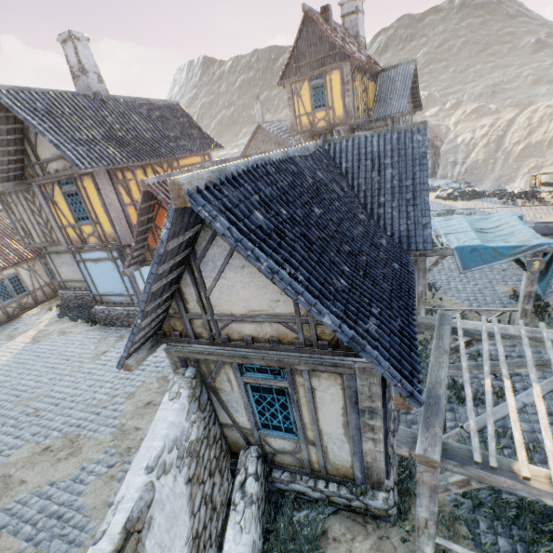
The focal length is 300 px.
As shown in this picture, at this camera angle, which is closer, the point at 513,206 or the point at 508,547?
the point at 508,547

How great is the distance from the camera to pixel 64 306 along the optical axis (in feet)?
59.9

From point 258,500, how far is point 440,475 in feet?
11.1

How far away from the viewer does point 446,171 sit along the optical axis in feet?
185

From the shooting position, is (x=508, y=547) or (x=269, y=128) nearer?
(x=508, y=547)

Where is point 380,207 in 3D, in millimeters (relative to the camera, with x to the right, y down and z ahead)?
(3004, -2007, 8642)

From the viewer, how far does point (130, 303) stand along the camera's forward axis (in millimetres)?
13919

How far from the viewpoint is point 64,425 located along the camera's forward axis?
30.0ft

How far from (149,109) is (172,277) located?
48.7 feet

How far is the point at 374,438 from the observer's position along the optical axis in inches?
197

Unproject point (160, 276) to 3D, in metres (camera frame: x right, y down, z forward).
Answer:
(-1.71, 0.01, 4.39)

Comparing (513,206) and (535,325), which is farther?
(513,206)

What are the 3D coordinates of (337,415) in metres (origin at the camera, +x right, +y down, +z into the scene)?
(1.04, 2.38, 5.06)

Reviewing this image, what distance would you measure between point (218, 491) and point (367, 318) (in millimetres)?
4723

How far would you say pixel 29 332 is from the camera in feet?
51.9

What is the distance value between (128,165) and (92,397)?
873 cm

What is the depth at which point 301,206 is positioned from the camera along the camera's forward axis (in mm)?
5398

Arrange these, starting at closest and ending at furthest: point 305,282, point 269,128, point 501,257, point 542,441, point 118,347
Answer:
point 305,282, point 542,441, point 501,257, point 118,347, point 269,128

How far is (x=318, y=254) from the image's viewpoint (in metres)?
4.65

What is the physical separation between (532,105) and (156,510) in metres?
87.6

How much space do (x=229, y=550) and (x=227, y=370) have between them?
276 cm

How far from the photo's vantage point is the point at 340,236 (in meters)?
5.88

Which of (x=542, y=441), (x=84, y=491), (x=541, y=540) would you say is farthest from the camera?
(x=84, y=491)
